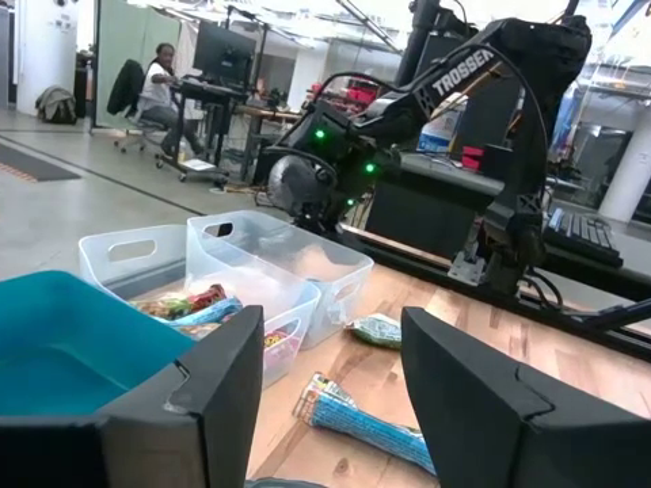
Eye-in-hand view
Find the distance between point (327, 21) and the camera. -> 4520 mm
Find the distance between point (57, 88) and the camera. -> 5312 mm
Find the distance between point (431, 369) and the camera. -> 87 mm
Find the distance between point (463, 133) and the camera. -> 1670 mm
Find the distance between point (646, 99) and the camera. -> 4076 mm
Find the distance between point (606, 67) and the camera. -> 4107 mm
